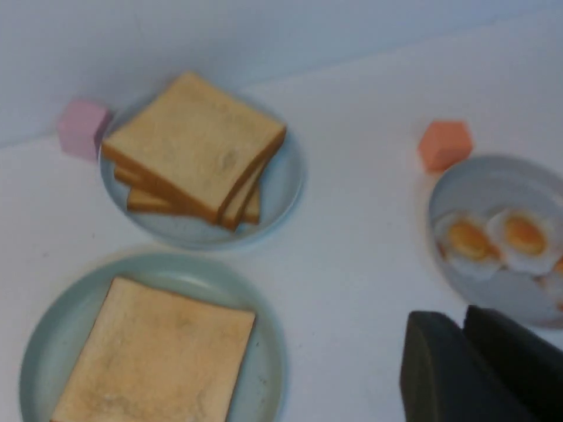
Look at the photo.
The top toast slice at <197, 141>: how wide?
10.9 centimetres

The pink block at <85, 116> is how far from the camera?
47.0 centimetres

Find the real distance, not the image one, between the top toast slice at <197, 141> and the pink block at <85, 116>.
10.6 centimetres

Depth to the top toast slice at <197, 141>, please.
44.9 centimetres

